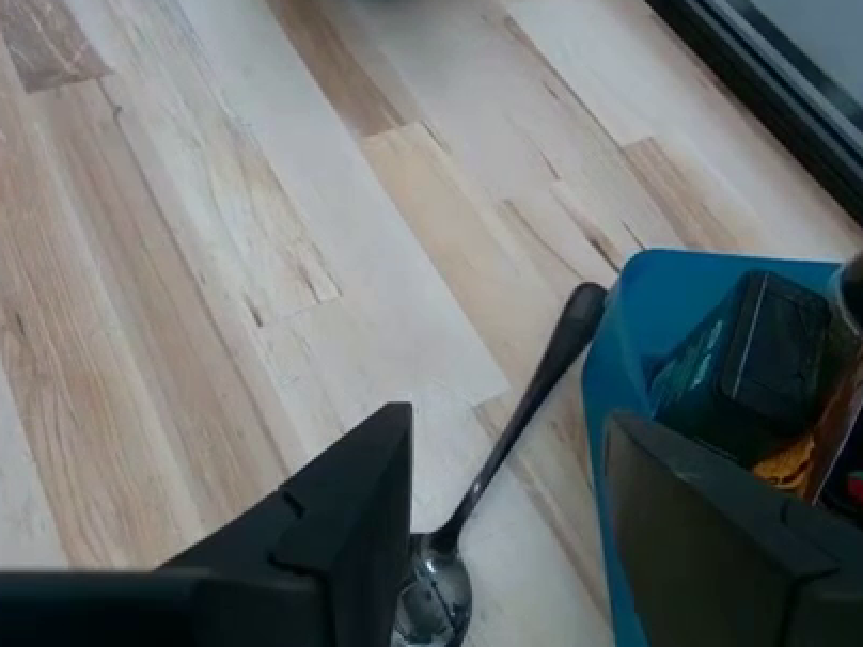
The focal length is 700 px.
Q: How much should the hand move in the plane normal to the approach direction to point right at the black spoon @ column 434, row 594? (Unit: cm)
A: 1.4 cm to the left / 11.1 cm down
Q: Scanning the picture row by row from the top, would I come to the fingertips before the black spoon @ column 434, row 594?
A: yes
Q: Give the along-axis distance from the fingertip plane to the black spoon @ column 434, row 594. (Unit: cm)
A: roughly 8.8 cm
